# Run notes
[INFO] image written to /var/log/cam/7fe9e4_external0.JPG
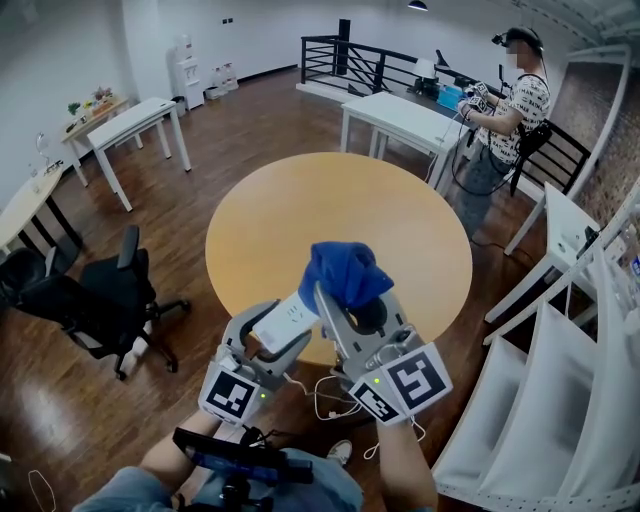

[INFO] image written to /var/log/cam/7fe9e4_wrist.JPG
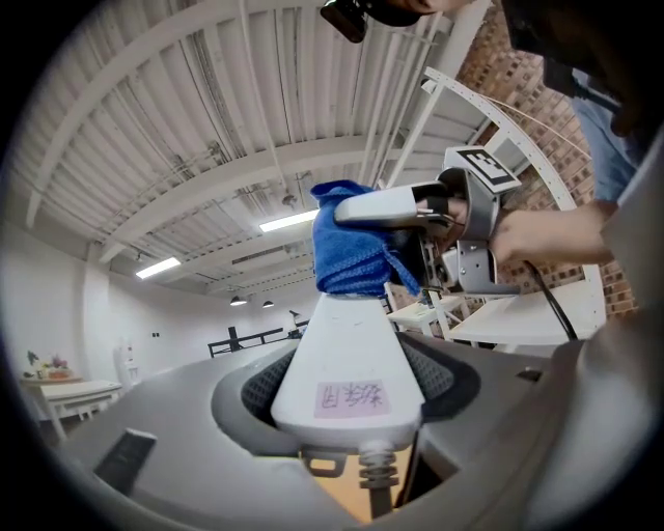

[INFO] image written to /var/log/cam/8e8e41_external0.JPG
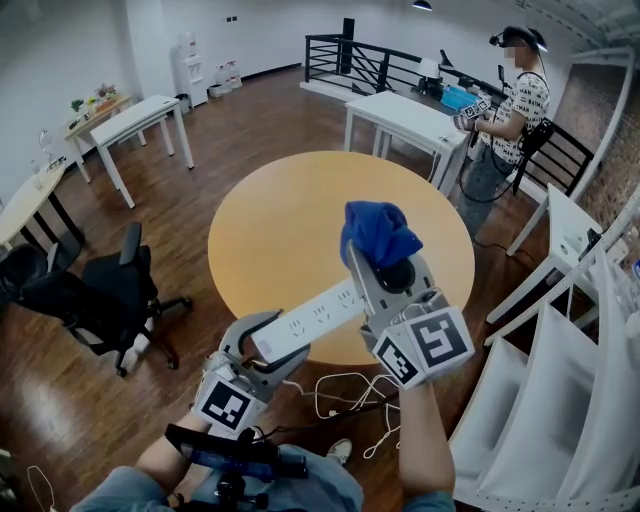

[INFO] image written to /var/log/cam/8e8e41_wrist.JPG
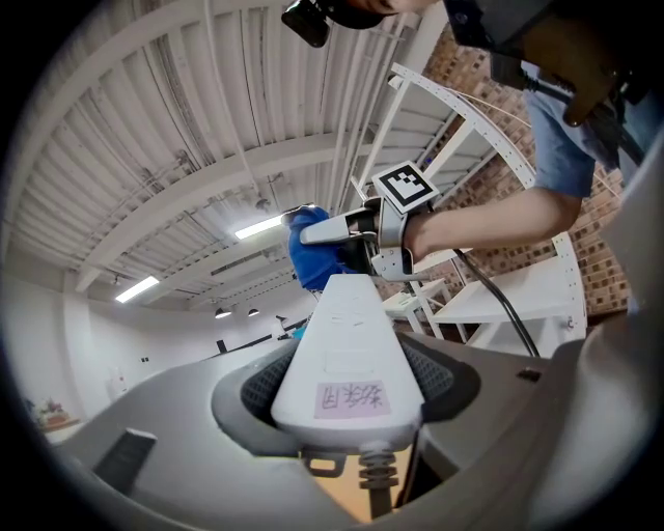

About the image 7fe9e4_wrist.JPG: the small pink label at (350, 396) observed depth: 48mm
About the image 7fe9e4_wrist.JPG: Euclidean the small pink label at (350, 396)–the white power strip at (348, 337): 37mm
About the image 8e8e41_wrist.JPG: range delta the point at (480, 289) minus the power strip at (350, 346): 905mm
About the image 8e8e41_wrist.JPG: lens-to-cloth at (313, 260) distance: 204mm
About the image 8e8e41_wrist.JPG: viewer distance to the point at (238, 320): 3912mm
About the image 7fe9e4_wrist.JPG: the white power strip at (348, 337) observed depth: 85mm
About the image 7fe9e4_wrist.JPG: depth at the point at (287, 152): 1476mm
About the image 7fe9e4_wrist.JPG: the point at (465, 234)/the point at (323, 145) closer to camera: the point at (465, 234)
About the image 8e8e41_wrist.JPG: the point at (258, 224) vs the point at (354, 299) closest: the point at (354, 299)
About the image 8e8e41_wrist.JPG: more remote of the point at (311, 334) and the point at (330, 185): the point at (330, 185)
